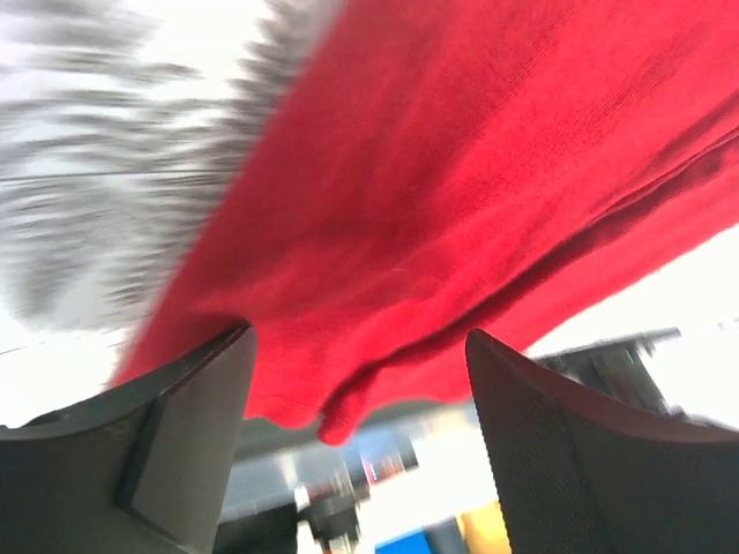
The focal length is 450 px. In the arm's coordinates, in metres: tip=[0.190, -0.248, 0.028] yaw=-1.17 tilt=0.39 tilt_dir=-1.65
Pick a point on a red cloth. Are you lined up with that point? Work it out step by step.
Red cloth: pixel (486, 164)
Where the gripper would land: (344, 304)
Gap right in the image ≈ 0.039 m
Gap up in the image ≈ 0.055 m
Image right, in the arm's axes = (cos(yaw), sin(yaw)) = (cos(-1.17), sin(-1.17)) = (0.390, -0.921)
Image up, in the arm's axes = (-sin(yaw), cos(yaw)) = (0.921, 0.390)
Move = gap right · image right + gap up · image up = 0.039 · (0.390, -0.921) + 0.055 · (0.921, 0.390) = (0.066, -0.014) m
New position = tip + move = (0.190, -0.248) + (0.066, -0.014) = (0.256, -0.262) m
Distance to move = √(0.066² + (-0.014)²) = 0.067 m
Lined up (within 0.02 m)? 0.067 ≥ 0.02, so no
